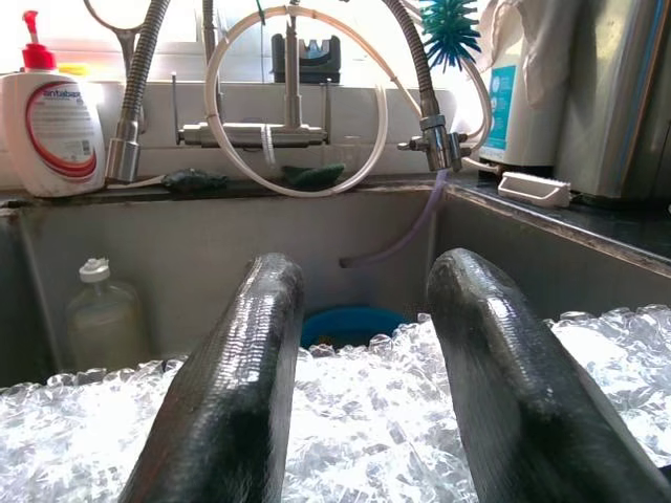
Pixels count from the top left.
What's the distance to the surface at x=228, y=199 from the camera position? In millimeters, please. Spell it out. Five hundred eight millimetres
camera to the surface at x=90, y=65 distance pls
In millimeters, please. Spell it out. Five hundred eight millimetres
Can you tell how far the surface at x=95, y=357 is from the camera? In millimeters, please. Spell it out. Four hundred sixty-six millimetres
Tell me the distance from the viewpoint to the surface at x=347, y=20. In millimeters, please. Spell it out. Four hundred eighty-three millimetres
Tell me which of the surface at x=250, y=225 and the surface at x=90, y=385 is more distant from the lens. The surface at x=250, y=225
